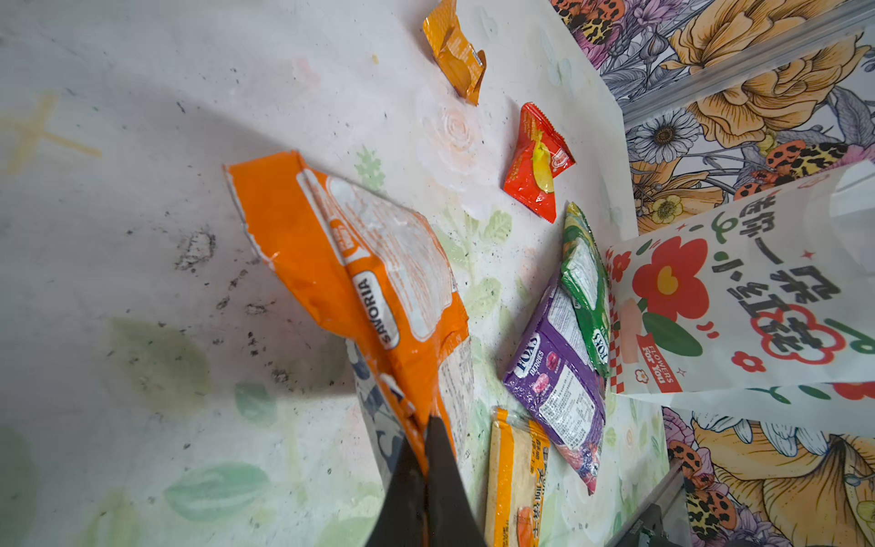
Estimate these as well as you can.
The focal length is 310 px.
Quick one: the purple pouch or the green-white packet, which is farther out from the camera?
the green-white packet
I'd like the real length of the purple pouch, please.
15.9 cm
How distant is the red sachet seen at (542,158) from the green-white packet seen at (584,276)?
12.0 cm
